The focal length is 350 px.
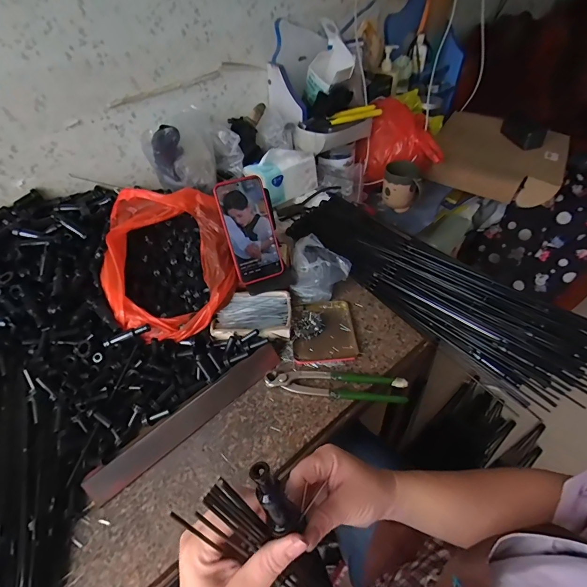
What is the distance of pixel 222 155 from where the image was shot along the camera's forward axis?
0.771 metres

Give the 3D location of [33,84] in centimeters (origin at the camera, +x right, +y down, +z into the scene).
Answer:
(-43.6, -35.2, 58.4)

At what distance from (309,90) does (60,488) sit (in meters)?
0.931

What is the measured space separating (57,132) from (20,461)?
0.561m

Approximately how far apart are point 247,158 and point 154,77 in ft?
0.771

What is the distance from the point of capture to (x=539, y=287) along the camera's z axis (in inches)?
48.40

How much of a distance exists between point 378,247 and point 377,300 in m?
0.107

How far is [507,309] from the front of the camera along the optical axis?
20.40 inches

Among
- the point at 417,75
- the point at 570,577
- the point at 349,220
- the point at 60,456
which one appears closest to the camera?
the point at 570,577

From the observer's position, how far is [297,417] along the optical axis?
47.7 centimetres

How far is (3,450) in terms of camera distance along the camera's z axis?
16.34 inches

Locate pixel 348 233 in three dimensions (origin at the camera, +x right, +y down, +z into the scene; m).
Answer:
(0.108, -0.118, 0.684)

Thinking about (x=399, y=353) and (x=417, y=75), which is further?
(x=417, y=75)

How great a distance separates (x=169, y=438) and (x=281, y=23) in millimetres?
884

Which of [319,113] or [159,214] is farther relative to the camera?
[319,113]

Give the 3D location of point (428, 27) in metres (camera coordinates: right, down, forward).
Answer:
(0.389, -0.767, 1.003)

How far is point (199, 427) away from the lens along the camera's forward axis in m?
0.474

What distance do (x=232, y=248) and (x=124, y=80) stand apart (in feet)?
1.385

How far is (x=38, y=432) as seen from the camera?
43.8 centimetres

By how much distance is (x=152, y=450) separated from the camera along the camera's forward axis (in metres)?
0.445

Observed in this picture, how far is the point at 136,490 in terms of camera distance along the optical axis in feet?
1.389

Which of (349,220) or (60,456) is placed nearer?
(60,456)

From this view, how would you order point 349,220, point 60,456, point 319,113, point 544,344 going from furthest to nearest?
point 319,113 → point 349,220 → point 544,344 → point 60,456
